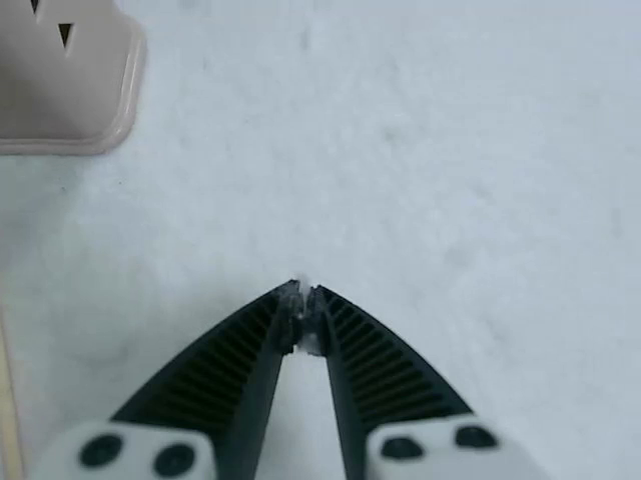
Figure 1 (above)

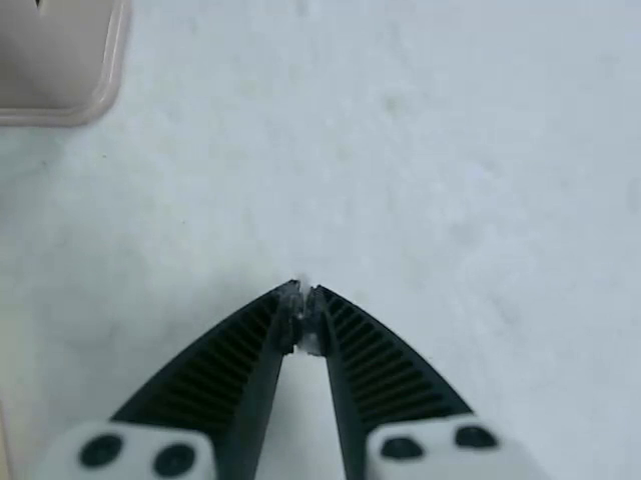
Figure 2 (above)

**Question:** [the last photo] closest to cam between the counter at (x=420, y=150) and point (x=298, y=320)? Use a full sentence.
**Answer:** Of point (x=298, y=320) and the counter at (x=420, y=150), the one nearer the lens is point (x=298, y=320).

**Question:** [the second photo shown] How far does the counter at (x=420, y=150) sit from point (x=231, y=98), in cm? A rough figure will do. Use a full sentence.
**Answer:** Point (x=231, y=98) and the counter at (x=420, y=150) sit about 8cm from each other.

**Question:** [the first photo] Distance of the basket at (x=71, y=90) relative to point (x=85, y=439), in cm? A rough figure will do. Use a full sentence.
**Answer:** The Euclidean distance from point (x=85, y=439) to the basket at (x=71, y=90) measures 14cm.

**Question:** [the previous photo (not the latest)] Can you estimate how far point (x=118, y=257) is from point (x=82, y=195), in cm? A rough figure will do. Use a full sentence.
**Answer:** The actual distance between point (x=82, y=195) and point (x=118, y=257) is close to 3cm.

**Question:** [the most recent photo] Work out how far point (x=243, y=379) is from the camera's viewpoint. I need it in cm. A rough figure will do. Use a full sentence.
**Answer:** The distance from the camera to point (x=243, y=379) is 10cm.

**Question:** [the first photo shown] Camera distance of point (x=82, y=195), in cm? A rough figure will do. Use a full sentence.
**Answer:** Measured from the camera, point (x=82, y=195) is 19cm away.

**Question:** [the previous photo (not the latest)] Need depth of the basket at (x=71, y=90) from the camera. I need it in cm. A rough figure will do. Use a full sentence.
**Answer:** The basket at (x=71, y=90) is at a depth of 17cm.

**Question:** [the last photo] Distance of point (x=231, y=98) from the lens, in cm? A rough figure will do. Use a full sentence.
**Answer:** Seen from the camera, point (x=231, y=98) lies at a depth of 19cm.

